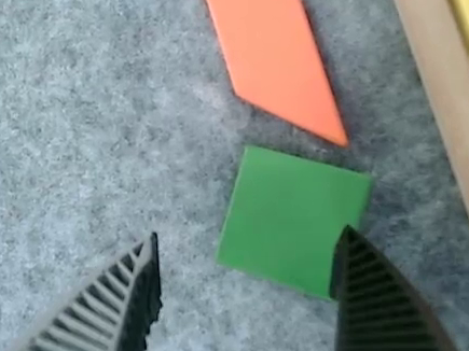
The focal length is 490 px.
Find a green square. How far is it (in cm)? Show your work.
Position in the image: (291, 208)
Opposite edges: (276, 281), (310, 161)
Size in pixels = sqrt((310 - 276)**2 + (281 - 161)**2) = 125 px
Real size ~ 3.5 cm
Distance from the camera = focal length * real size / size in pixels = 490 * 3.5 / 125 = 13.7 cm
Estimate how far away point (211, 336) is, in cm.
15.0
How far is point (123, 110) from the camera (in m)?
0.159
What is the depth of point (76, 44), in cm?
16.4
